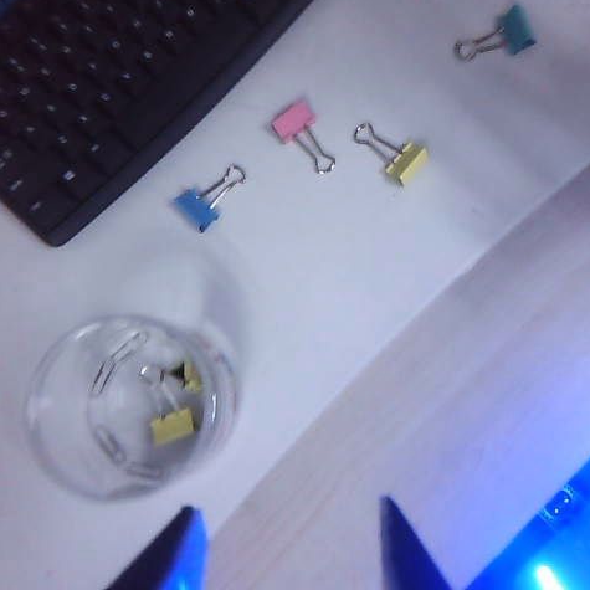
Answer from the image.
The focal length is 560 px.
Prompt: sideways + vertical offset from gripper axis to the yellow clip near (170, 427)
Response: 100 mm left / 161 mm down.

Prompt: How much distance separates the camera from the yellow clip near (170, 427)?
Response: Approx. 347 mm.

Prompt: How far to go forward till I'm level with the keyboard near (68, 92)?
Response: Approx. 310 mm.

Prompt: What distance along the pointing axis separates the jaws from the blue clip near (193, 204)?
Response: Approx. 287 mm.

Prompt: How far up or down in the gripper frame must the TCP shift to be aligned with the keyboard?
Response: 17 mm up.

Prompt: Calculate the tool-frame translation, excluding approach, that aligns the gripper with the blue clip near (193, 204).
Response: 94 mm left / 49 mm down.

